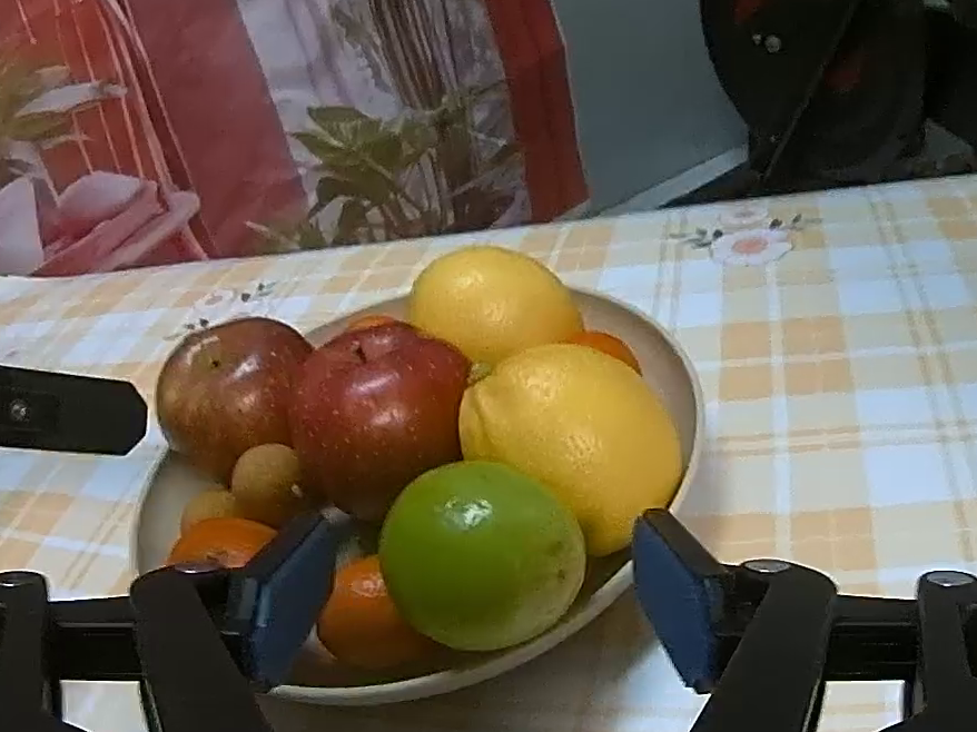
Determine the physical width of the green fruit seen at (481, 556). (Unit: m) Approximately 0.047 m.
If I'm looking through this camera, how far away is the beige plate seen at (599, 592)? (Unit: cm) I'd estimate 19.5 cm.
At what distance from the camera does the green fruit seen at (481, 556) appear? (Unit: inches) Roughly 7.1 in from the viewpoint.
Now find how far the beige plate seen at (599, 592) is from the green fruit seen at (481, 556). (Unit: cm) That's roughly 3.5 cm.
